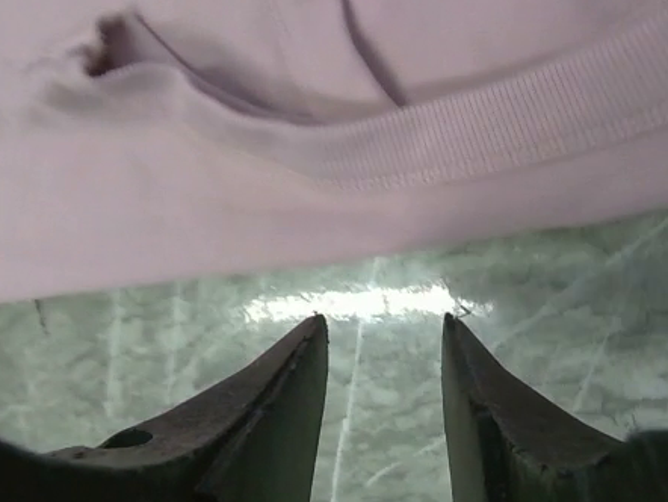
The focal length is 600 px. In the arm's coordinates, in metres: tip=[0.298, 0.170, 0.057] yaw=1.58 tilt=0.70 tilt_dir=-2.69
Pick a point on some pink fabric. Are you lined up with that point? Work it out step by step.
Pink fabric: pixel (399, 74)
Spot straight below the gripper: (437, 282)
Error right in the picture: about -0.012 m
Error up in the picture: about 0.064 m
Picture right, in the arm's axes = (cos(yaw), sin(yaw)) = (cos(1.58), sin(1.58)) = (-0.009, 1.000)
Picture up, in the arm's axes = (-sin(yaw), cos(yaw)) = (-1.000, -0.009)
Move = error right * picture right + error up * picture up = -0.012 * (-0.009, 1.000) + 0.064 * (-1.000, -0.009) = (-0.064, -0.013) m
Goal = tip + move = (0.298, 0.170) + (-0.064, -0.013) = (0.234, 0.157) m
Length of the move = sqrt((-0.064)^2 + (-0.013)^2) = 0.065 m
Lined up (within 0.02 m)? 0.065 >= 0.02, so no
